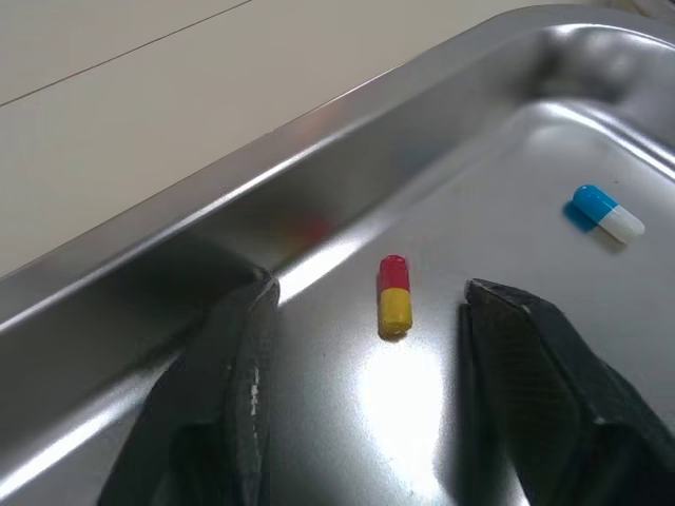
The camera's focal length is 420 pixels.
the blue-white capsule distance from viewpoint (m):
0.116
